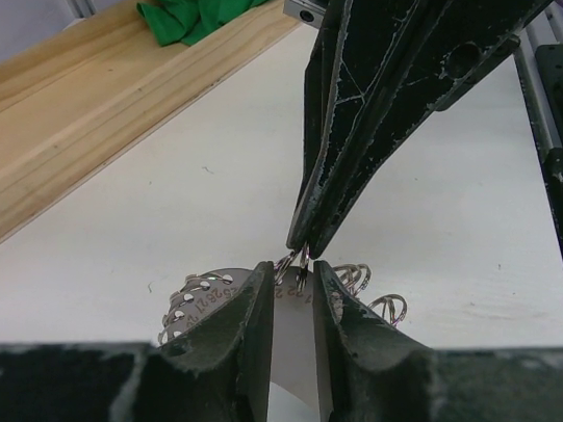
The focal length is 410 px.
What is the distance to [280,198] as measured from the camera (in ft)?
1.206

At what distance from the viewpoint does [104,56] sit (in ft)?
1.952

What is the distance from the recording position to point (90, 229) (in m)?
0.377

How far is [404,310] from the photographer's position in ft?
0.909

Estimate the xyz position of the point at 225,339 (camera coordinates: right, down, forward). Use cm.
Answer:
(-1.1, 2.5, 7.9)

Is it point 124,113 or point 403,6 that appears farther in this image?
point 124,113

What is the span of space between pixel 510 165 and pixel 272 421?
289 millimetres

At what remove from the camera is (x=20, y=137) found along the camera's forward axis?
489mm

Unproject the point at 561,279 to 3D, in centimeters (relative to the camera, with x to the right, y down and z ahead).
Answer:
(19.7, 4.8, 27.5)

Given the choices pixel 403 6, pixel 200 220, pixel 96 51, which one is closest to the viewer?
pixel 403 6

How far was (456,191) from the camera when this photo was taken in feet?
1.120

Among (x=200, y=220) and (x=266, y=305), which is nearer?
(x=266, y=305)

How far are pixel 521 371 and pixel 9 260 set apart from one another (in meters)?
0.424

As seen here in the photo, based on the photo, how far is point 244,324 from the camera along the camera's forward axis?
3.44 inches

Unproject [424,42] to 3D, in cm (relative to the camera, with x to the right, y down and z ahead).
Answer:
(3.6, -4.3, 10.2)

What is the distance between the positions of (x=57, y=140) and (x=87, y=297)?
157 mm

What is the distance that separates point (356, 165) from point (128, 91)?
37.0 centimetres

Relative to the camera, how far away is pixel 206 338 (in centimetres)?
8.0

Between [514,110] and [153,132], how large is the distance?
385 mm

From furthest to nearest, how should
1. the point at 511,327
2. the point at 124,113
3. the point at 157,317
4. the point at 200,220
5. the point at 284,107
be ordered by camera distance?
the point at 284,107 > the point at 124,113 > the point at 200,220 > the point at 157,317 > the point at 511,327

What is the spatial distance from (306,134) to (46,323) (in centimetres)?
27.2

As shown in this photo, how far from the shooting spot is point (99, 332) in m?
0.304

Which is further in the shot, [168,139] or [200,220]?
[168,139]
